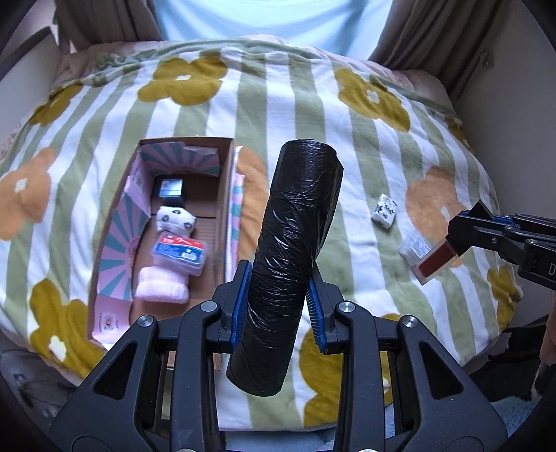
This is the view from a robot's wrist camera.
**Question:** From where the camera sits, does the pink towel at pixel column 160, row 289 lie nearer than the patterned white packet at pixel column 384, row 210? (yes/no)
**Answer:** Yes

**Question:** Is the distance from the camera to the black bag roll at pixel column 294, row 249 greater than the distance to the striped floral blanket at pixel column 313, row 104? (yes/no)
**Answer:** No

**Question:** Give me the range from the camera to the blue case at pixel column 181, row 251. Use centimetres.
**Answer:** ~28.0 centimetres

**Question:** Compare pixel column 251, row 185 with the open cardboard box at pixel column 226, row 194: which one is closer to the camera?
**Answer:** The open cardboard box at pixel column 226, row 194

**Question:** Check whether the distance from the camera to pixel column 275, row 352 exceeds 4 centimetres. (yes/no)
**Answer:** Yes

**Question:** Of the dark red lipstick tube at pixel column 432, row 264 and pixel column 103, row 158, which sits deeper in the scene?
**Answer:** Pixel column 103, row 158

